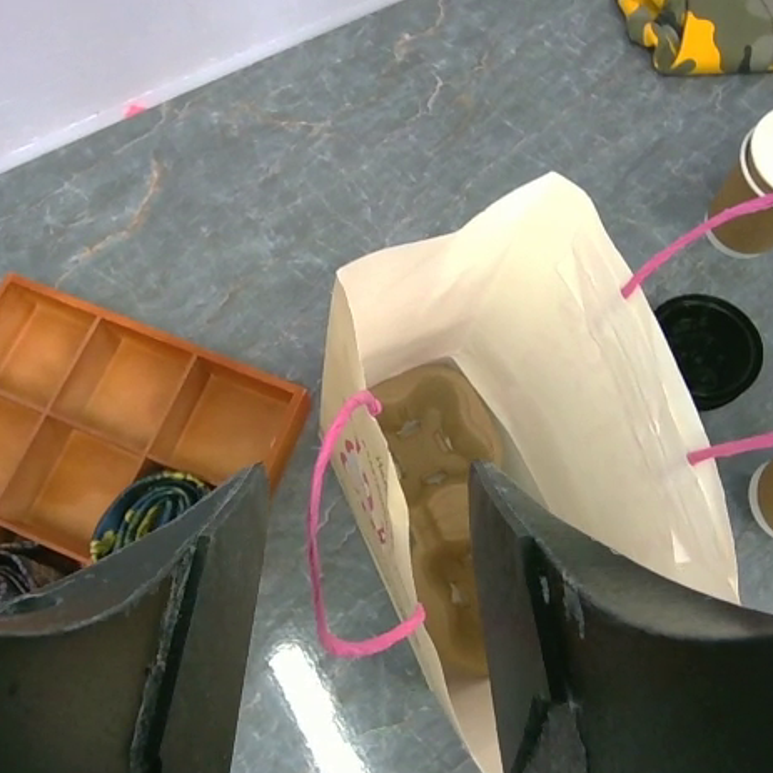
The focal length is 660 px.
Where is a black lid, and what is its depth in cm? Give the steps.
Pixel: (715, 339)
Edges: (694, 294), (738, 395)
Span in the image = √((738 - 694)² + (395 - 294)²) = 110 px
Real span ≈ 8.7 cm
Distance from the camera = focal length × real span / span in the image = 660 × 8.7 / 110 = 52.2 cm
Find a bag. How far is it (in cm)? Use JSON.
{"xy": [525, 298], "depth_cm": 34.6}
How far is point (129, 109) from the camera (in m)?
0.620
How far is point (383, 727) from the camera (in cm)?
46.4
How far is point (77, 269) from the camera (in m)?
0.571
